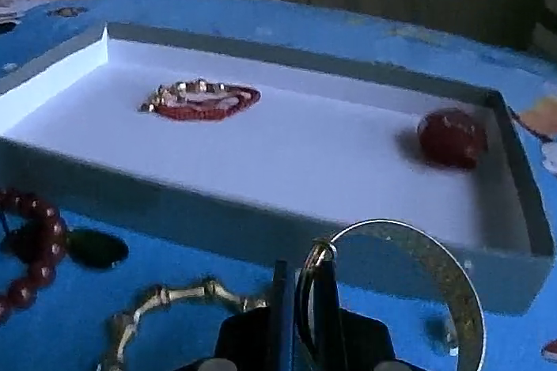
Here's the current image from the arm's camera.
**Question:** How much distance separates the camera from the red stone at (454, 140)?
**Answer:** About 10.5 inches

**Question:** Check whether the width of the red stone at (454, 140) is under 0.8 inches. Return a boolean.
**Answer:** False

